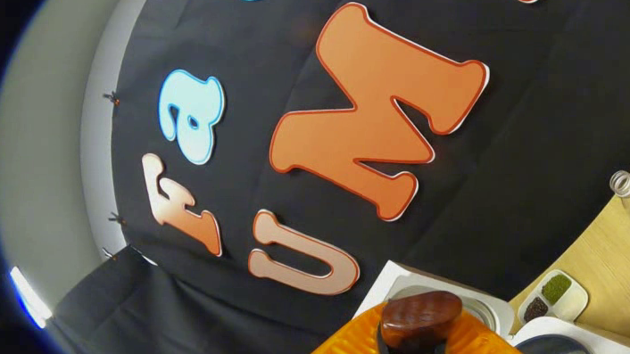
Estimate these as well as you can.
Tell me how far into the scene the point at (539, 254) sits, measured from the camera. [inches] Approx. 17.3 in
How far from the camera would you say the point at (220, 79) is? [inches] Approx. 21.2 in
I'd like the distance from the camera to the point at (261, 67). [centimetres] Approx. 49.7 cm
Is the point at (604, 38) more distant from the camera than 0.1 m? Yes
